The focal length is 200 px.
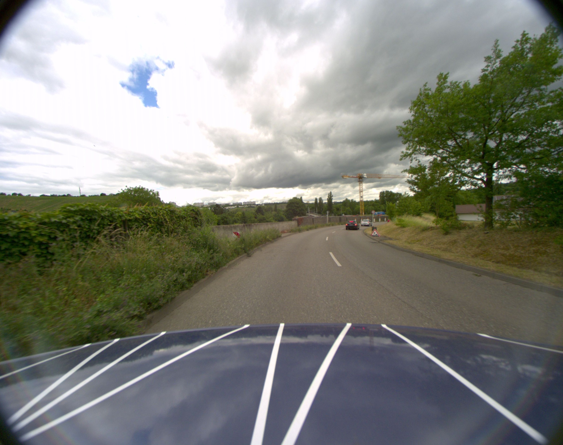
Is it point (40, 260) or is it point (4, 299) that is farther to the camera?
point (40, 260)

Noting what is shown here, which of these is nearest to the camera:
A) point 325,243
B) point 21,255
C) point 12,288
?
point 12,288

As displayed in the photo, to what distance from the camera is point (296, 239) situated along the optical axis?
60.4 feet

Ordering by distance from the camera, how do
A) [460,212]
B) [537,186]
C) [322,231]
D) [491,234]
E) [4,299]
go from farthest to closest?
[460,212], [322,231], [491,234], [537,186], [4,299]

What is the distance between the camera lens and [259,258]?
9069 mm

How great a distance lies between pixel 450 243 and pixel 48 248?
44.5 feet

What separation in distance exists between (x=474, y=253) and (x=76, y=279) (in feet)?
38.4

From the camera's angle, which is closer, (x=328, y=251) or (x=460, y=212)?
(x=328, y=251)

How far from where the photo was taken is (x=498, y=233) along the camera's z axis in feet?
27.5

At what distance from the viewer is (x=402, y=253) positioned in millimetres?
10086

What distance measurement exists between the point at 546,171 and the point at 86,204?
10083 centimetres

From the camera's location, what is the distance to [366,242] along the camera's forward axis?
51.1 ft

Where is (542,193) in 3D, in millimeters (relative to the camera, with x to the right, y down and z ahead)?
(9545, -1142, 7249)

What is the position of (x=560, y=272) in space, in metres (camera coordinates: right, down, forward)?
(7.25, 1.24, 5.16)

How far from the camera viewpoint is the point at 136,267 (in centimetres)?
350

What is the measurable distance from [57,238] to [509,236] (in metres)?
13.3

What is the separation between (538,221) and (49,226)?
12940mm

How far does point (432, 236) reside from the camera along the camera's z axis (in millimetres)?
11822

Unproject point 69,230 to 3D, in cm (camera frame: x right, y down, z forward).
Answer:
(-347, 10, 322)

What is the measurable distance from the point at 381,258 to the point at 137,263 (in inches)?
360

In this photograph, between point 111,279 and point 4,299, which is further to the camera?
point 111,279

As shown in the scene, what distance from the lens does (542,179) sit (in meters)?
6.62

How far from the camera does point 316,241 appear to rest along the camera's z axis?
53.6 ft
